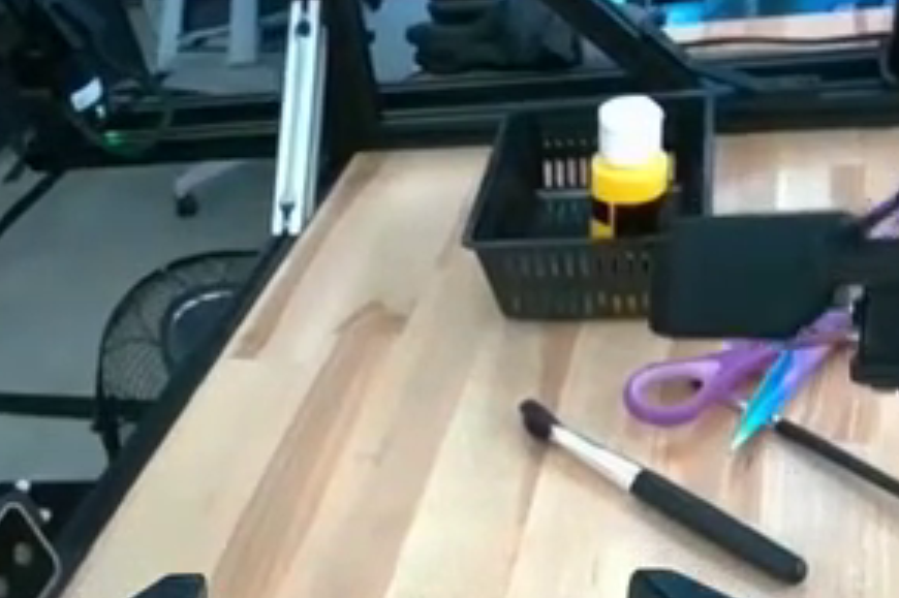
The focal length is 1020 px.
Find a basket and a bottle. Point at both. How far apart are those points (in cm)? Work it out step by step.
Basket: pixel (568, 277), depth ≈ 47.6 cm
Bottle: pixel (630, 165), depth ≈ 44.3 cm
Offset in the image plane ≈ 4.8 cm
Depth offset = 47.6 − 44.3 = 3.3 cm
Distance = √(offset in the image plane² + depth offset²) = √(4.8² + 3.3²) = 5.8 cm
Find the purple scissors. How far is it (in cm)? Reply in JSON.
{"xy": [717, 373], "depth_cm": 43.0}
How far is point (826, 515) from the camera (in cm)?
37.3
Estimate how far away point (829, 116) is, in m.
0.586
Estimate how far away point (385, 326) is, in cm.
52.9
